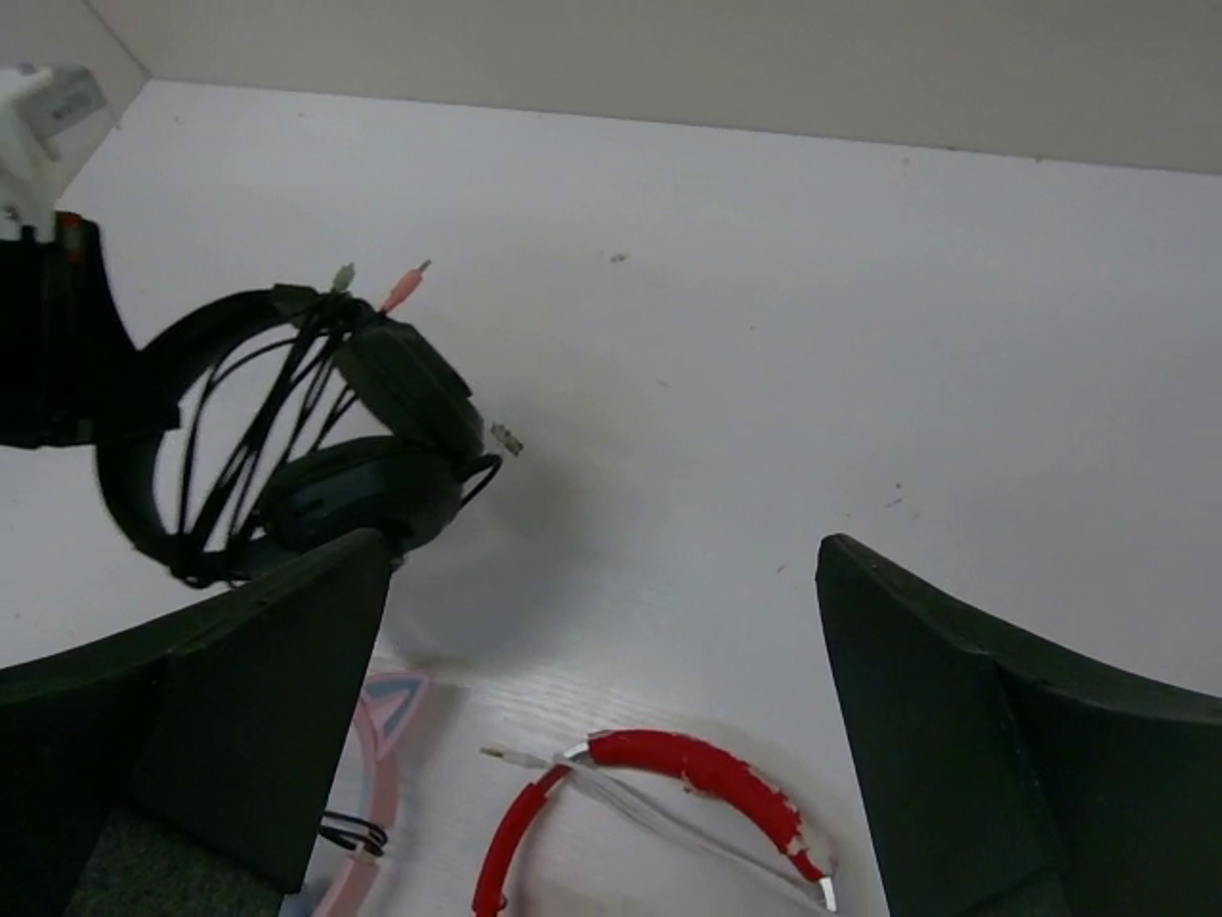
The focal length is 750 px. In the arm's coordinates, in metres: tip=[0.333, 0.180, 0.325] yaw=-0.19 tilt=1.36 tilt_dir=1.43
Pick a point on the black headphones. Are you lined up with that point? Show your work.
Black headphones: at (396, 486)
Where the gripper would land if it went straight down: (723, 738)
Error right in the picture ≈ -0.127 m
Error up in the picture ≈ 0.088 m
Picture right, in the arm's axes = (cos(yaw), sin(yaw)) = (cos(-0.19), sin(-0.19)) = (0.982, -0.189)
Picture up, in the arm's axes = (-sin(yaw), cos(yaw)) = (0.189, 0.982)
Move = error right × picture right + error up × picture up = -0.127 × (0.982, -0.189) + 0.088 × (0.189, 0.982) = (-0.108, 0.110) m
Goal = tip + move = (0.333, 0.180) + (-0.108, 0.110) = (0.225, 0.290) m
Length of the move = √((-0.108)² + 0.110²) = 0.154 m
Lined up (within 0.02 m)? 0.154 ≥ 0.02, so no
